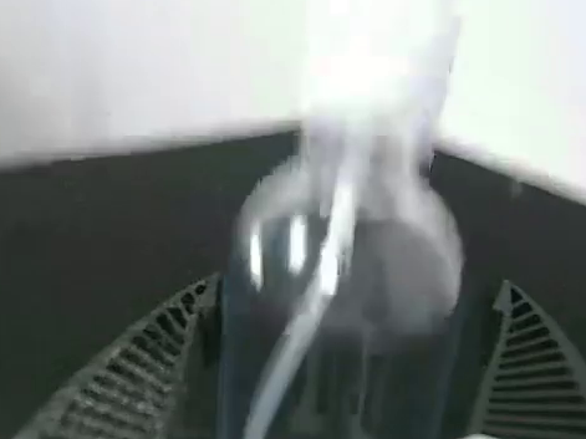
how far apart pixel (497, 52) and pixel (464, 159)
(in cm)
9.3 centimetres

Taking depth into account, what's the distance between pixel (565, 60) and pixel (42, 178) (cm)?
33.6 centimetres

Tell me the distance from the viewpoint to pixel (499, 45). (in cm)
40.9 centimetres

How far off is pixel (42, 178) from whoever took this picture (cm)?
32.0 centimetres

I'd like the distance from the camera to pixel (464, 159). (in cm)
38.1 centimetres

What's the depth to pixel (565, 60) (cm)?
37.2 centimetres

Give the depth of pixel (16, 264) relative to the camera. (in cm)
24.6 centimetres

Distance of pixel (497, 52) from the lens (cm)?
41.1 centimetres

